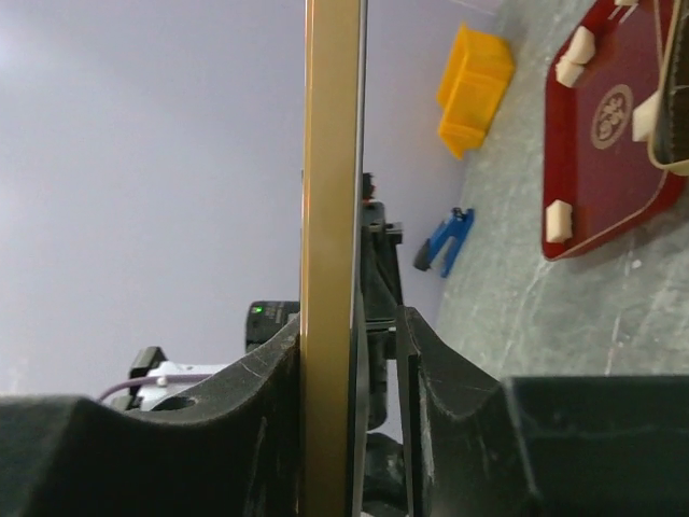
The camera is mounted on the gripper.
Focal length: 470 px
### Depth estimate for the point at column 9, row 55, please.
83.7 cm

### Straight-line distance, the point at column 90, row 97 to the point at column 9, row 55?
15.3 cm

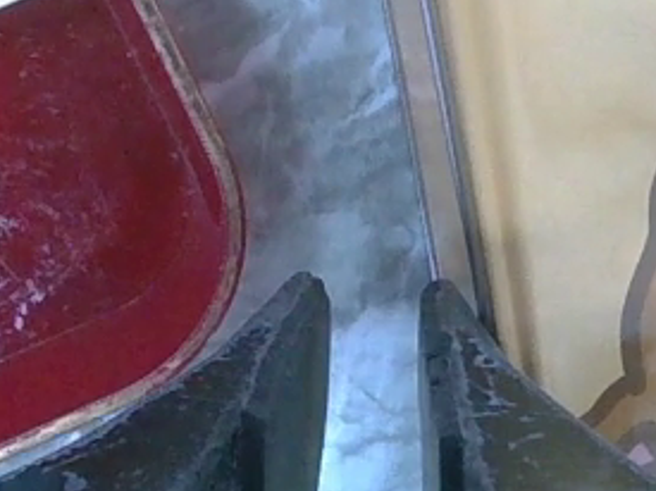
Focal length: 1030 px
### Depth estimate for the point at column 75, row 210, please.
16.8 cm

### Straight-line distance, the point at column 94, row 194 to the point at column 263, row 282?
3.1 cm

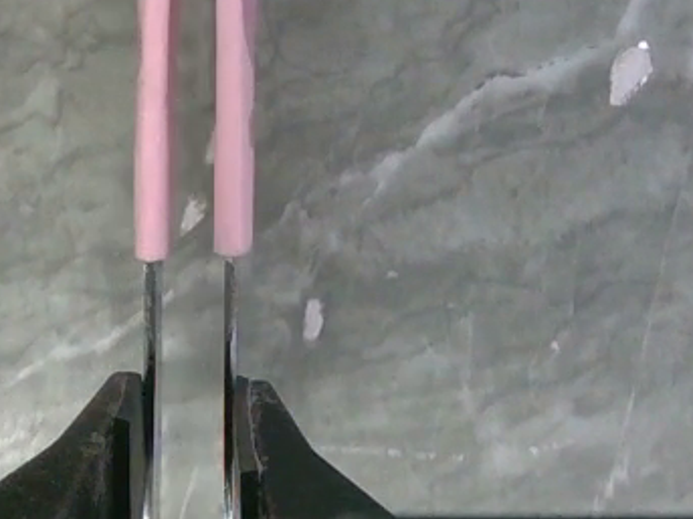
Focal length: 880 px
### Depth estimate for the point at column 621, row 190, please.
18.0 cm

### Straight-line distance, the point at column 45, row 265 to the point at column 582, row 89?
10.7 cm

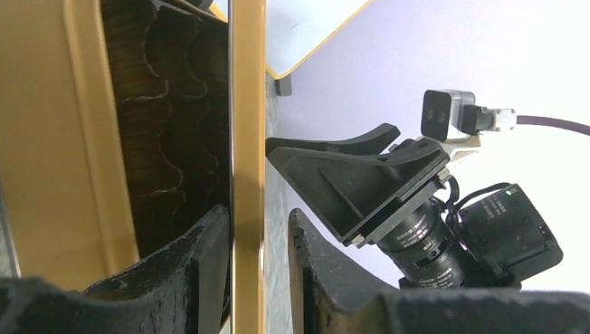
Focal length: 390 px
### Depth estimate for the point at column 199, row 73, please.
23.0 cm

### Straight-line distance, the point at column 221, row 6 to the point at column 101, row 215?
24.0 cm

